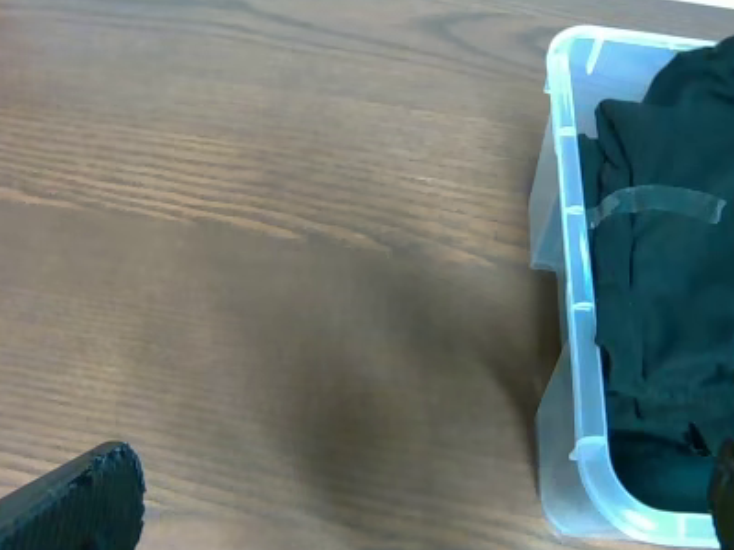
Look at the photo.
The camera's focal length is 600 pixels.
### is the spot at pixel <318, 6> further away than 800 millimetres from cam
(Y/N)
N

### Estimate the extra distance from the camera to the spot at pixel <437, 4> compared with the spot at pixel <307, 380>. Give it in millimetres. Number only.
189

### Estimate the distance between the camera and the spot at pixel <197, 74>. Give it in millimetres. Number only.
500

### Give an estimate of the distance between the spot at pixel <197, 74> and the spot at pixel <307, 380>. Give it in millimetres. Number only.
286

### Depth-wise, the spot at pixel <156, 376> or the spot at pixel <566, 356>: which comes first?
spot at pixel <566, 356>

### The spot at pixel <274, 382> — depth (millimetres)? Number only.
366

### Find the distance between the spot at pixel <318, 6> and the spot at pixel <274, 382>. Give it in millimetres. Number only.
363

